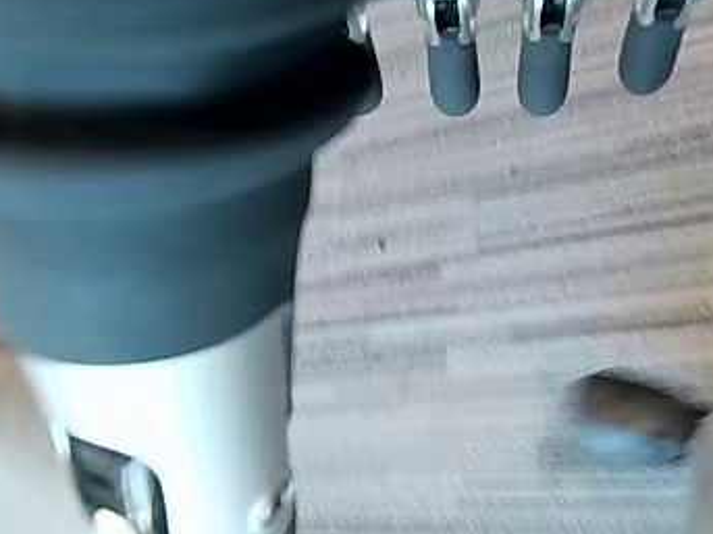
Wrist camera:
(1) Does point [215, 308] fall at a range of less than 20cm from the camera? Reply YES or NO.
Solution: YES
(2) Can you tell if point [649, 148] is closer to the camera than point [171, 360]? Reply YES or NO.
Solution: NO
(3) Looking at this photo, is point [136, 530] farther from the camera than point [331, 443]? Reply YES or NO.
Solution: NO
(4) In this photo, does point [235, 503] lie less than 4cm from the point the shot was taken from? Reply YES or NO.
Solution: NO
(5) How far would I have to move to get from point [235, 503] to point [560, 397] in a straight line?
Solution: 57cm
